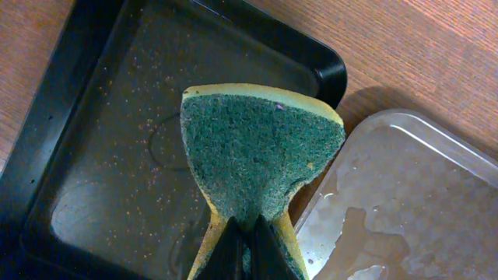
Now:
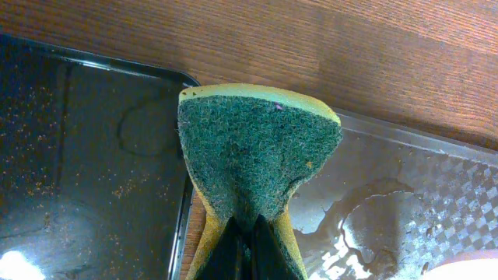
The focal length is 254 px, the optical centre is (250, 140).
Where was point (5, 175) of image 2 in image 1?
[124, 103]
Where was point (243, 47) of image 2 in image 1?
[372, 51]
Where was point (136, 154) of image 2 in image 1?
hidden
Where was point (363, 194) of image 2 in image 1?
[442, 230]
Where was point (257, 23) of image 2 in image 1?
[391, 32]
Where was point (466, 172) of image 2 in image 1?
out of view
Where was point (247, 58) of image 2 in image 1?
[372, 62]
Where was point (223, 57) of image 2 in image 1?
[351, 55]
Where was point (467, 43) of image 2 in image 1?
out of view
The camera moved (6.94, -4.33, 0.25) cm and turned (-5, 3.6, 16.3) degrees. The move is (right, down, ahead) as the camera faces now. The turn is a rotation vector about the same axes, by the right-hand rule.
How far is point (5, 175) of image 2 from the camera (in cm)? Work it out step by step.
Match in image 1: (124, 103)
Lens distortion: small
With the camera's turn undone = (124, 103) rotated by (5, -3.6, -16.3) degrees = (93, 120)
Disparity in x = 93 - 5 = 88 px
Pixels from centre = 93 - 250 = -157 px
Depth = (focal length × move right - pixels from centre × move ahead) / disparity = (254 × 6.94 - (-157) × 0.25) / 88 = (1762.76 - (-39.25)) / 88 = 1802.01 / 88 = 20.5 cm
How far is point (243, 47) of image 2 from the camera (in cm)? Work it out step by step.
Match in image 1: (372, 51)
Lens distortion: small
With the camera's turn undone = (372, 51) rotated by (5, -3.6, -16.3) degrees = (324, -1)
Disparity in x = 324 - 243 = 81 px
Pixels from centre = 324 - 250 = 74 px
Depth = (focal length × move right - pixels from centre × move ahead) / disparity = (254 × 6.94 - 74 × 0.25) / 81 = (1762.76 - 18.5) / 81 = 1744.26 / 81 = 21.5 cm
